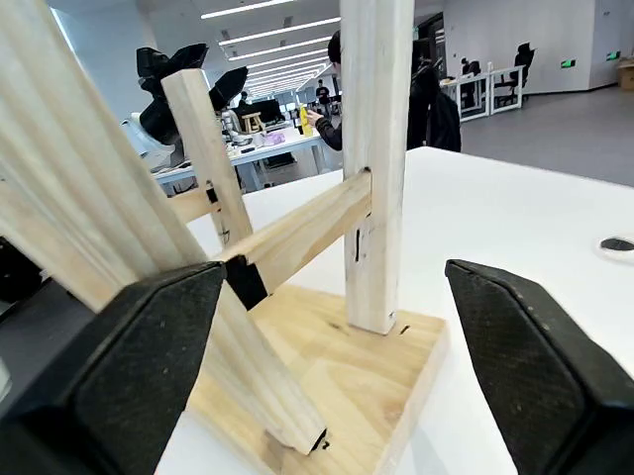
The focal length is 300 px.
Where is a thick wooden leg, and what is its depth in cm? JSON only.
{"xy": [372, 148], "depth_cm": 18.4}
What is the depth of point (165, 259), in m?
0.096
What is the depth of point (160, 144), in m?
0.400
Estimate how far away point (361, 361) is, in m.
0.227
